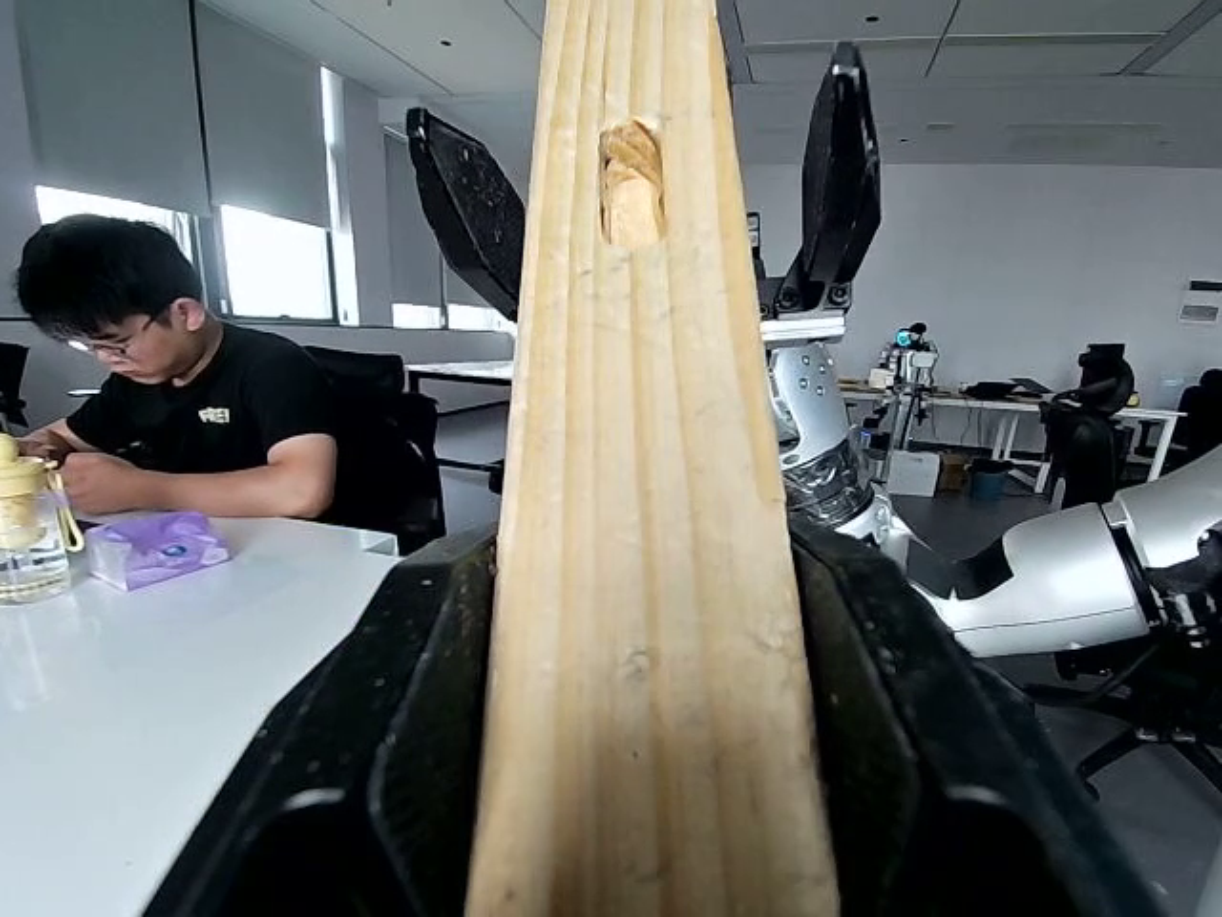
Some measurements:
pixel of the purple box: (155, 551)
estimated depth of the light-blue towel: Not in the image.
